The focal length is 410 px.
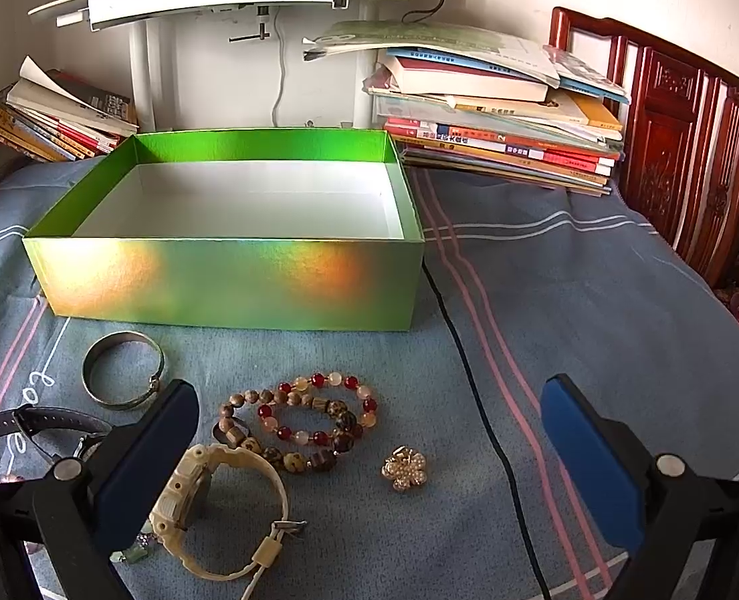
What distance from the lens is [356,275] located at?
0.800 ft

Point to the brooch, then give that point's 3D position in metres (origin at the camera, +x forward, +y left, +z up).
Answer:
(406, 468), at (0.192, -0.018, -0.084)

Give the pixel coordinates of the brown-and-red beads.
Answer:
(304,422)

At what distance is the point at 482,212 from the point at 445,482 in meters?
0.277

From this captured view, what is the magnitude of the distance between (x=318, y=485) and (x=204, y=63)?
25.15 inches

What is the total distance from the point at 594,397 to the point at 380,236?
0.742 feet

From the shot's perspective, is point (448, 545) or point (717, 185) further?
point (717, 185)

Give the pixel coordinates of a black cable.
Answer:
(481, 409)

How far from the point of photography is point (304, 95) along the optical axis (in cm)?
60.7

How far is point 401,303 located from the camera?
0.856ft

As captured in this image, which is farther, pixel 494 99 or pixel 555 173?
pixel 555 173

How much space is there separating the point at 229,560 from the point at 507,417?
0.564 ft

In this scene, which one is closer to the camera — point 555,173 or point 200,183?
point 200,183

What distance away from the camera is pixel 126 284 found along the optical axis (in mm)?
237

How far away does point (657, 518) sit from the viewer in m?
0.052

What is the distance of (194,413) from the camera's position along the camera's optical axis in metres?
0.099

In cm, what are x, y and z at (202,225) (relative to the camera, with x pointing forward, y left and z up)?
(35.6, 15.5, 6.7)

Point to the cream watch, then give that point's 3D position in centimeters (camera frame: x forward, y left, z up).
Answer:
[217,509], at (17.6, 7.5, -10.6)

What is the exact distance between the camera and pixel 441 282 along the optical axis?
0.319 metres

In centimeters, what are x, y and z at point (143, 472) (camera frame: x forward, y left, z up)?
(7.3, 4.8, -3.8)

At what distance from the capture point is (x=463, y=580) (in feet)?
0.513
